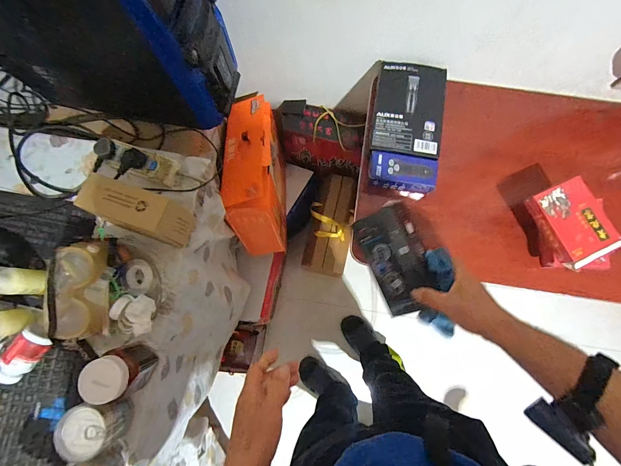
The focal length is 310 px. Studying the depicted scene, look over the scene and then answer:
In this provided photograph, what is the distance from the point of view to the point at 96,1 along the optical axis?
1.870ft

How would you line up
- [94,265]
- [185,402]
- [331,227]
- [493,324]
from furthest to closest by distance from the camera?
[331,227]
[185,402]
[94,265]
[493,324]

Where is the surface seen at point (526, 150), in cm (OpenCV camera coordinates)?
(59.1, -22.7, 83.8)

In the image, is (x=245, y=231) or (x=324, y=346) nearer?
(x=245, y=231)

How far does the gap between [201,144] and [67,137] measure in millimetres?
280

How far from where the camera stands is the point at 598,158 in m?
0.88

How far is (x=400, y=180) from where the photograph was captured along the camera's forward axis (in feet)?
2.44

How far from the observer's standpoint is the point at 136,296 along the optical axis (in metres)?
0.57

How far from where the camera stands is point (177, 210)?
1.786ft

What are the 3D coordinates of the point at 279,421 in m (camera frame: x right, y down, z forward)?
(-0.037, 0.229, 0.371)

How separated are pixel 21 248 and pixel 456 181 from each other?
1000 millimetres

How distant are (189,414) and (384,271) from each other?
1.978 ft

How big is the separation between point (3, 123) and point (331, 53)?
0.87 metres

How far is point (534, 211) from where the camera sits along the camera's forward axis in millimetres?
691

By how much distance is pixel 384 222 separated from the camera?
0.52m

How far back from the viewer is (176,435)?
0.71 m

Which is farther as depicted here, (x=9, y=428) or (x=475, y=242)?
(x=475, y=242)

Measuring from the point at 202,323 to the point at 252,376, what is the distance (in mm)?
364

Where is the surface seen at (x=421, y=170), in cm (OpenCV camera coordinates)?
(26.7, -15.1, 73.7)

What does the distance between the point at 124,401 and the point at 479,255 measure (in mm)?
844

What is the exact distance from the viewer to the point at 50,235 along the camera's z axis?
2.030 feet

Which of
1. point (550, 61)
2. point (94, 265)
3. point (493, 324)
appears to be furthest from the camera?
point (550, 61)

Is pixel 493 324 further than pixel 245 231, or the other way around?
pixel 245 231
